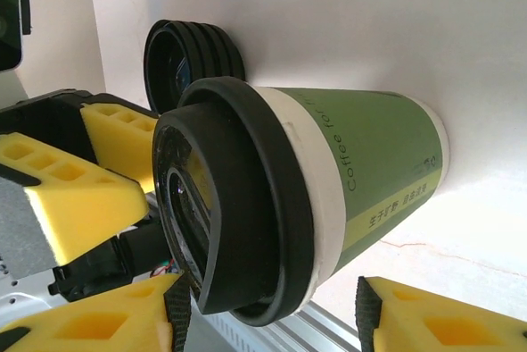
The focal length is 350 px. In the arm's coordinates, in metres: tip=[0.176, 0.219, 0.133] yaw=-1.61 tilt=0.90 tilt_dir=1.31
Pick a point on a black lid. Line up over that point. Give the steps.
Black lid: at (239, 224)
Spot straight below the gripper: (296, 279)
Gap right in the image ~ -0.008 m
Gap up in the image ~ 0.019 m
Image right, in the arm's axes = (cos(yaw), sin(yaw)) = (cos(-1.61), sin(-1.61)) = (-0.039, -0.999)
Image up, in the arm's axes = (-sin(yaw), cos(yaw)) = (0.999, -0.039)
Move = gap right * image right + gap up * image up = -0.008 * (-0.039, -0.999) + 0.019 * (0.999, -0.039) = (0.019, 0.007) m
Goal = tip + move = (0.176, 0.219) + (0.019, 0.007) = (0.195, 0.226) m
Distance to move = sqrt(0.019**2 + 0.007**2) = 0.02025 m
Lined up before moving (within 0.02 m)? 0.02025 >= 0.02, so no
